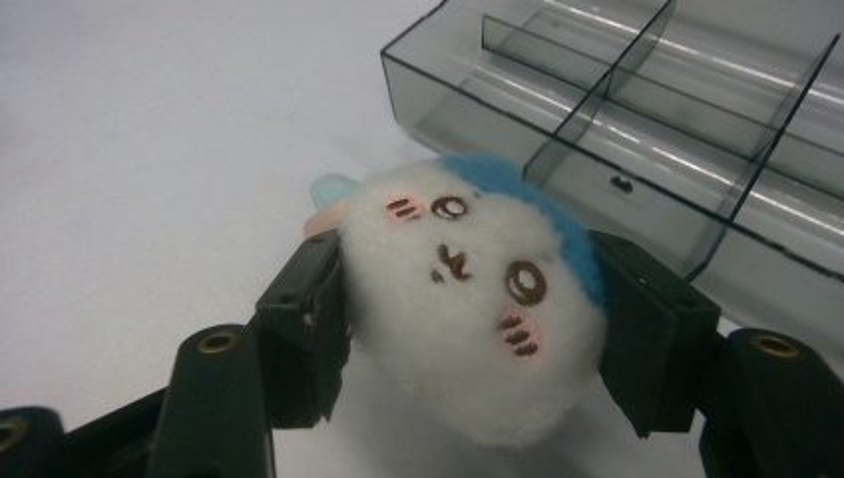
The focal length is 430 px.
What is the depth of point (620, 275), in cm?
7.7
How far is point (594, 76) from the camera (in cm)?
18.5
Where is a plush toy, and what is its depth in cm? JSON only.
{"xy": [476, 287], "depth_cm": 6.8}
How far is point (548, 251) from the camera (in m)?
0.073
